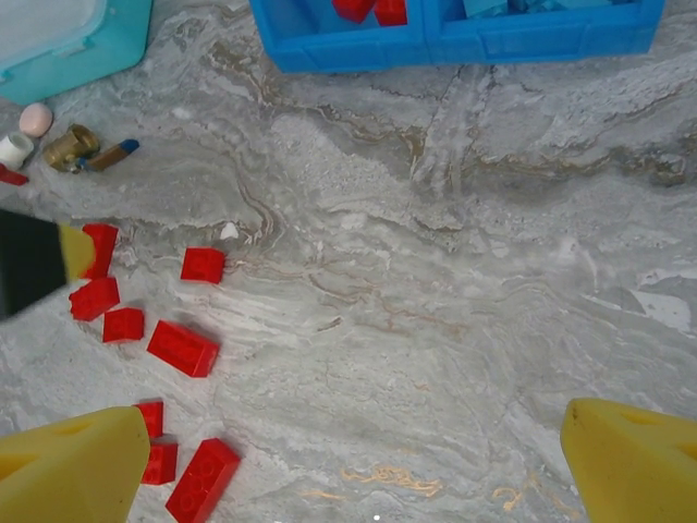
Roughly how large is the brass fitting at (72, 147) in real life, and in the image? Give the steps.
Physical size ≈ 6.5 cm
Edges: (50, 165), (92, 132)
Apparent size = √((92 - 50)² + (165 - 132)²) = 53 px
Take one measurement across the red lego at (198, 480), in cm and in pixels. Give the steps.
Physical size ≈ 3.6 cm
Edges: (184, 472), (221, 494)
Apparent size = √((221 - 184)² + (494 - 472)²) = 43 px
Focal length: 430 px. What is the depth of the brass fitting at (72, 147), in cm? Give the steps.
Distance = focal length · physical size / apparent size = 430 · 6.5 / 53 = 52.7 cm
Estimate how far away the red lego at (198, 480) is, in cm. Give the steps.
Distance = focal length · physical size / apparent size = 430 · 3.6 / 43 = 36.0 cm
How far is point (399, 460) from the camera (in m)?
0.31
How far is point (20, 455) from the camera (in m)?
0.07
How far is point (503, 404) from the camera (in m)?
0.29
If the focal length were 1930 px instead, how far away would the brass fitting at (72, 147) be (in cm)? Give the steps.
Distance = focal length · physical size / apparent size = 1930 · 6.5 / 53 = 236.7 cm
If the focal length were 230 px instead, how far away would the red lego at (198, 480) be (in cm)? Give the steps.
Distance = focal length · physical size / apparent size = 230 · 3.6 / 43 = 19.3 cm
